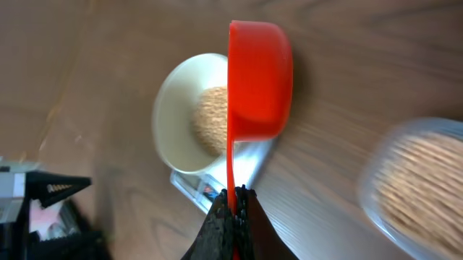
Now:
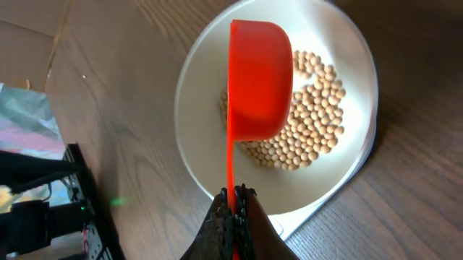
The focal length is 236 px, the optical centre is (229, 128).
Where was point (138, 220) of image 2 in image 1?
[133, 243]
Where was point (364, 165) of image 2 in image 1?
[275, 142]
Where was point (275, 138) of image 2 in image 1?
[218, 136]
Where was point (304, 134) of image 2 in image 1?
hidden
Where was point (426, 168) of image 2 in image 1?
[304, 134]
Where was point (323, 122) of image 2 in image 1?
hidden
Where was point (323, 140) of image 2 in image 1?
hidden
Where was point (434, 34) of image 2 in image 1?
[291, 63]
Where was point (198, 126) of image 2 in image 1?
[170, 137]
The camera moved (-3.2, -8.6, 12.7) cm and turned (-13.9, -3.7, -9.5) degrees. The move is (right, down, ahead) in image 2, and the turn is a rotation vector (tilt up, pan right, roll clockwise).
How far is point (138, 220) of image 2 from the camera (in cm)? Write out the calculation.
In image 1: (133, 243)
Lens distortion: small
With the camera's turn undone = (133, 243) rotated by (13.9, 3.7, 9.5) degrees = (145, 163)
Disparity in y = 163 - 220 = -57 px
Pixels from centre = 163 - 128 = 35 px
Depth = (focal length · move down - pixels from centre · move ahead) / disparity = (236 · (-8.6) - 35 · 12.7) / (-57) = (-2029.6 - 444.5) / (-57) = -2474.1 / (-57) = 43.4 cm
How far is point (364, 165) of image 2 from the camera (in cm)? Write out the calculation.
In image 1: (275, 142)
Lens distortion: small
With the camera's turn undone = (275, 142) rotated by (13.9, 3.7, 9.5) degrees = (293, 93)
Disparity in y = 93 - 165 = -72 px
Pixels from centre = 93 - 128 = -35 px
Depth = (focal length · move down - pixels from centre · move ahead) / disparity = (236 · (-8.6) - (-35) · 12.7) / (-72) = (-2029.6 - (-444.5)) / (-72) = -1585.1 / (-72) = 22.0 cm
